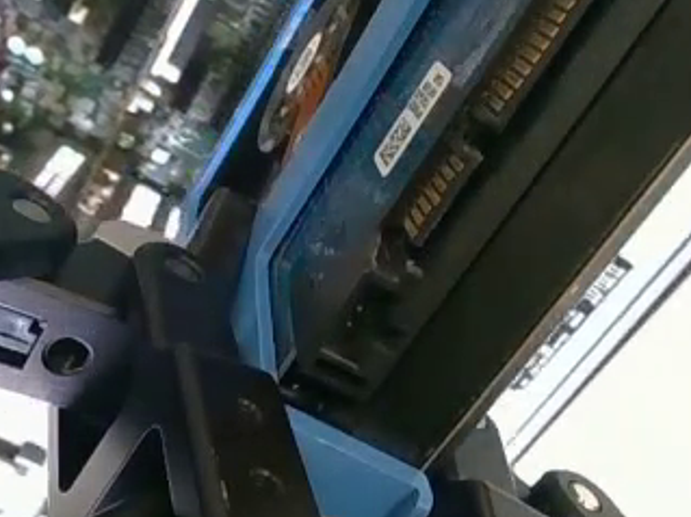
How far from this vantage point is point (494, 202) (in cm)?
10.4

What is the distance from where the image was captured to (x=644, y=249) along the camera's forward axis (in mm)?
300

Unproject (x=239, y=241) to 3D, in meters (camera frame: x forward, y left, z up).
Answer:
(0.141, 0.018, 0.003)

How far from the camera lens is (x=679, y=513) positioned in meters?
0.562

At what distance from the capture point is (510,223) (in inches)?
4.09

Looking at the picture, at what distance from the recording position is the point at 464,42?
4.39 inches

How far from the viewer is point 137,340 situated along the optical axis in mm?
101

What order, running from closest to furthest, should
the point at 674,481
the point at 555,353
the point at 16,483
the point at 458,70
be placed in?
1. the point at 458,70
2. the point at 555,353
3. the point at 16,483
4. the point at 674,481

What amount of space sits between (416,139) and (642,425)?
0.468 metres

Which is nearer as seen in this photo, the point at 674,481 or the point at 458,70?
the point at 458,70

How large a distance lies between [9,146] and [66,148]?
0.088ft

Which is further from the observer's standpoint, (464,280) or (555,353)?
(555,353)

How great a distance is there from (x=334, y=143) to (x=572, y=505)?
0.061 metres

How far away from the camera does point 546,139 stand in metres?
0.102

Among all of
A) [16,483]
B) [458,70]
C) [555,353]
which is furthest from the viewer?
[16,483]

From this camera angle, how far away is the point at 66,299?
10.1 centimetres

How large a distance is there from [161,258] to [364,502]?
42mm

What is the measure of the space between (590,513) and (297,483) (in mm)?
50

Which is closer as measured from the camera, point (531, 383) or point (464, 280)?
point (464, 280)

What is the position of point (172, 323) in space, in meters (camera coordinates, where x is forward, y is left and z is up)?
(0.101, 0.021, -0.008)

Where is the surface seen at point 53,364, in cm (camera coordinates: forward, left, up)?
(10.3, 3.6, -1.3)

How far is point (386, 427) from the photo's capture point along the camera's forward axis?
0.365 ft

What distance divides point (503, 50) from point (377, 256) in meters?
0.028
